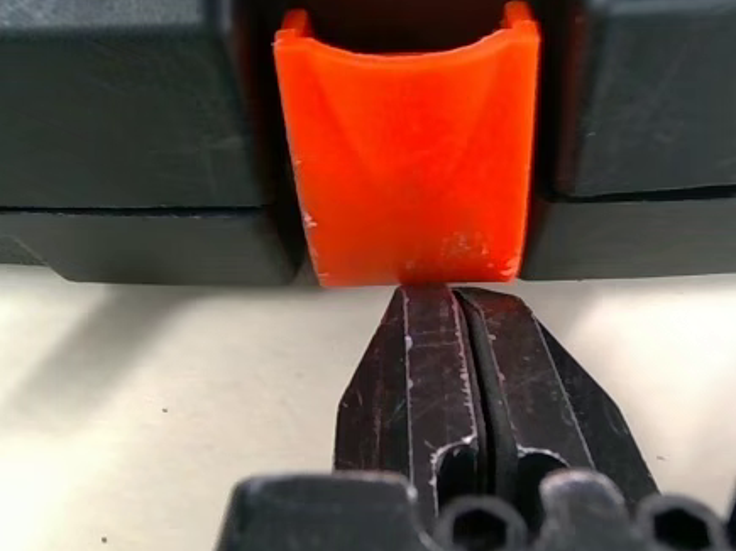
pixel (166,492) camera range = 99mm
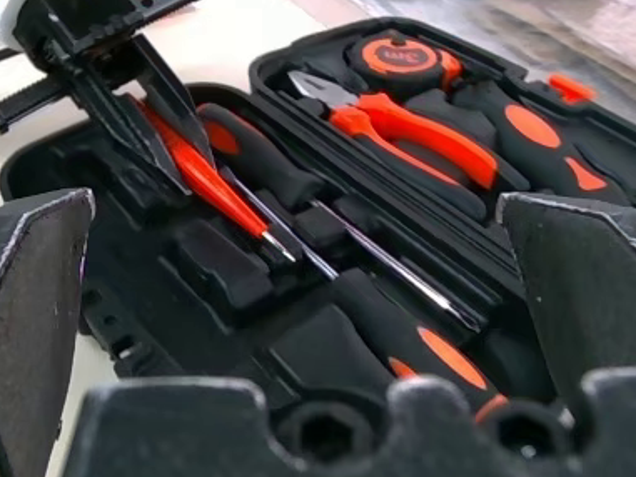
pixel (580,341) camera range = 85mm
